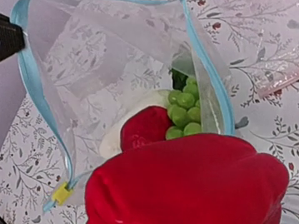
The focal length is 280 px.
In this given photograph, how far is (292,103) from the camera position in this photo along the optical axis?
32.8 centimetres

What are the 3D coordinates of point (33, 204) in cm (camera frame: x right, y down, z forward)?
(-22.3, 17.0, 49.1)

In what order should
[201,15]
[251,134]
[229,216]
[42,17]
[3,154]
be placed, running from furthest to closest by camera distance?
[3,154] → [201,15] → [251,134] → [42,17] → [229,216]

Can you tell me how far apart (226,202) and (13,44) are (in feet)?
0.506

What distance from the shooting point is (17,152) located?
583mm

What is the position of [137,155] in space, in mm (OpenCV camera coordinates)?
(-5, 16, 105)

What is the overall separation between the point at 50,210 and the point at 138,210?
43.4cm

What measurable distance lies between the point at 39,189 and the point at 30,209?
0.044 meters

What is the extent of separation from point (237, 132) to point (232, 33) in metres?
0.168

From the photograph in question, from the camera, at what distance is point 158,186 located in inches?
3.64

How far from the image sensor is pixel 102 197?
0.299ft

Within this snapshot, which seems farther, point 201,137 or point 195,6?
point 195,6

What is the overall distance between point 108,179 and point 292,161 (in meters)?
0.275

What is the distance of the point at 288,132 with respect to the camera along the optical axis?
316 mm

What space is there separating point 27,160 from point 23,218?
121 millimetres

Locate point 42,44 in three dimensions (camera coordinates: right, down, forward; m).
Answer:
(-0.072, -0.045, 0.177)

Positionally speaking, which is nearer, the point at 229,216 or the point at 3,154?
the point at 229,216

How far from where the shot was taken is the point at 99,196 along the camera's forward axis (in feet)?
0.301

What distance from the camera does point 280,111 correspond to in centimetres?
33.3

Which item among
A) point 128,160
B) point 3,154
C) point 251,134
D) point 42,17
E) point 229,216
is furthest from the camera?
point 3,154

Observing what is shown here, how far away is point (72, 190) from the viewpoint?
17.9 cm

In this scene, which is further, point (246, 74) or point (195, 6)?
point (195, 6)

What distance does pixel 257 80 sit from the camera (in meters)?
0.368
